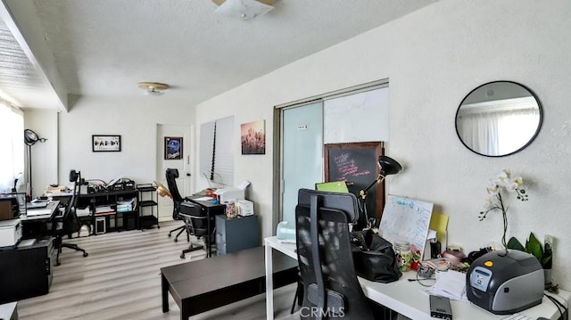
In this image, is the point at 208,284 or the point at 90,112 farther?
the point at 90,112

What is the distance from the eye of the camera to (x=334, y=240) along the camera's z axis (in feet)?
5.14

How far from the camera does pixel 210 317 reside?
8.42ft

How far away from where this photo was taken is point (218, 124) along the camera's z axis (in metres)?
5.38

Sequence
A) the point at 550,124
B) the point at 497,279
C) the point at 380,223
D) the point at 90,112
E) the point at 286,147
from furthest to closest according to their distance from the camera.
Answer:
the point at 90,112
the point at 286,147
the point at 380,223
the point at 550,124
the point at 497,279

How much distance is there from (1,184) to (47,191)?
1.17 m

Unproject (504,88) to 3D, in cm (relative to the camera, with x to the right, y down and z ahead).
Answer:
(127, -41, 174)

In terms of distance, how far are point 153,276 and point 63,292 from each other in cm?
84

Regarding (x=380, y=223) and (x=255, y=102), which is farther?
(x=255, y=102)

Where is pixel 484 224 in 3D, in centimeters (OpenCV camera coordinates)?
(120, 39, 180)

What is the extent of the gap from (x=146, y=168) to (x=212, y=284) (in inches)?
167

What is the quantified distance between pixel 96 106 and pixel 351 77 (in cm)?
502

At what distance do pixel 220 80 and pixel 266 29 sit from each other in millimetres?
1885

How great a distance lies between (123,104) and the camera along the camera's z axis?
5.81m

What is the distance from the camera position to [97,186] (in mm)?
5340

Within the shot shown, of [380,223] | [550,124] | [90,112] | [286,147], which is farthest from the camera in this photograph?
[90,112]

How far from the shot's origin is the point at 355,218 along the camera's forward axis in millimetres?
1493

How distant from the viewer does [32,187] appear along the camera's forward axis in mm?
5094

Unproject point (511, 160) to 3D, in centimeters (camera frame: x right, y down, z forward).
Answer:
(129, 1, 171)

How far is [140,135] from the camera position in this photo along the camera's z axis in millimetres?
5957

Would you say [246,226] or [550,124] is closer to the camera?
[550,124]

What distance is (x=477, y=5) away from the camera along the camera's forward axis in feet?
5.98

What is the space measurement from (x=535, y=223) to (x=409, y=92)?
1120mm
